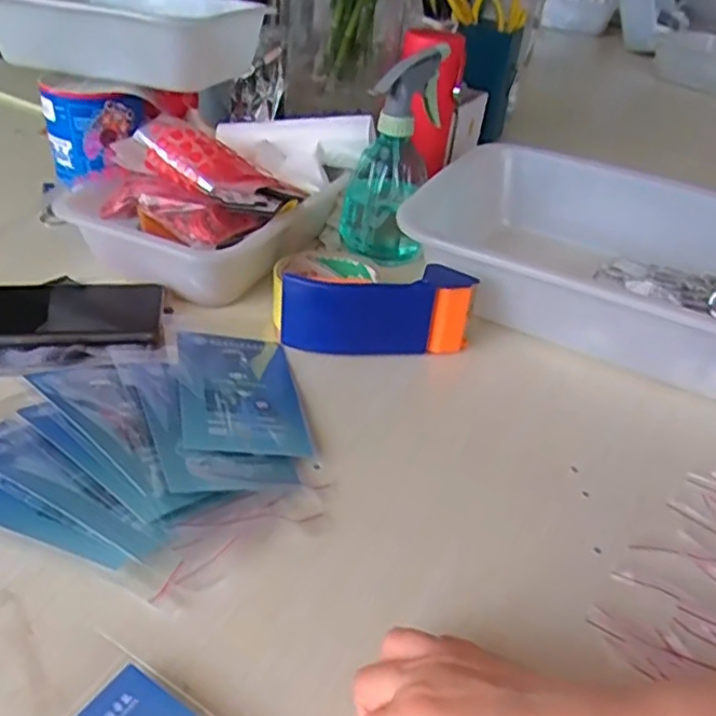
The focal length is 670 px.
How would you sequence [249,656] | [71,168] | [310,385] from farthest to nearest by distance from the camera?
[71,168], [310,385], [249,656]

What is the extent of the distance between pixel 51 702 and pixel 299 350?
0.944 ft

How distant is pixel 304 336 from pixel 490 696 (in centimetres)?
31.8

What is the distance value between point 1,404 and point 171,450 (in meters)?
0.124

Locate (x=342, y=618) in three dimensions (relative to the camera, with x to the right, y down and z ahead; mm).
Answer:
(-8, 134, 344)

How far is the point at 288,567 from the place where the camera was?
0.360m

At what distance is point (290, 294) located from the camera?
50.3 cm

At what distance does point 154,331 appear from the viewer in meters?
0.499

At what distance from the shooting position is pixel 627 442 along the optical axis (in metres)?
0.458

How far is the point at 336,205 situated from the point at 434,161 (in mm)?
169

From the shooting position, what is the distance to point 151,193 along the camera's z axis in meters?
0.558

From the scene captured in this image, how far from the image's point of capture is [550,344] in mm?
546

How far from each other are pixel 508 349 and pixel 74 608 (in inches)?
14.50

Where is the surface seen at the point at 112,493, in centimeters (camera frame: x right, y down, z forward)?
(-13.2, 7.3, 36.0)

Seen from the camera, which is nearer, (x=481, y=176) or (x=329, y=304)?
(x=329, y=304)

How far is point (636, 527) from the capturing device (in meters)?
0.401

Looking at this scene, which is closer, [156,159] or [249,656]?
[249,656]

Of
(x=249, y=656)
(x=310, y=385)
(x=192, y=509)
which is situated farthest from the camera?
(x=310, y=385)

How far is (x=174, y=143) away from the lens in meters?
0.545

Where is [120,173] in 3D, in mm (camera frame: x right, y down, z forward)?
(-206, -160, 578)

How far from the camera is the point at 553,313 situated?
51.7 centimetres

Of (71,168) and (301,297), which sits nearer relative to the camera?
(301,297)

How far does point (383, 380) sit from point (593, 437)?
0.507 feet
